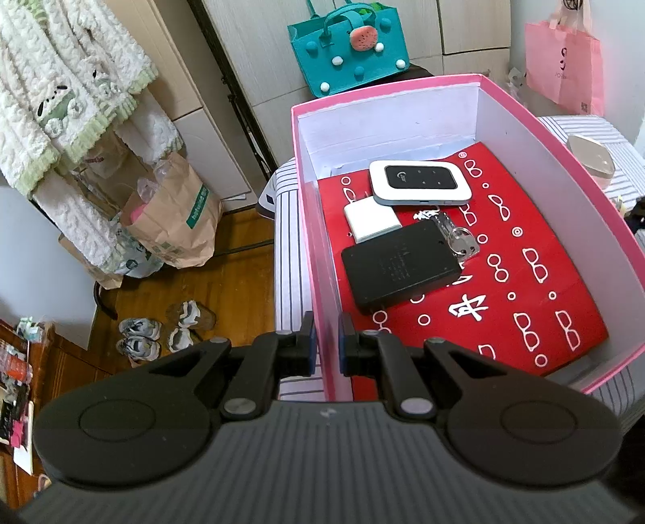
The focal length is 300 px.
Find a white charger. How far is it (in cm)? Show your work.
Pixel: (370, 219)
Edges: (349, 225), (392, 209)
Size in pixels = √((392 − 349)² + (225 − 209)²) = 46 px
Actual size ≈ 4.3 cm
Distance = focal length × actual size ÷ size in pixels = 300 × 4.3 ÷ 46 = 28.0 cm
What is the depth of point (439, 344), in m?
0.090
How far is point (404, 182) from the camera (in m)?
0.281
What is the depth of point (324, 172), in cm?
33.4
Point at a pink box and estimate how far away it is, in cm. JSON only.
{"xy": [422, 119], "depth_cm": 29.1}
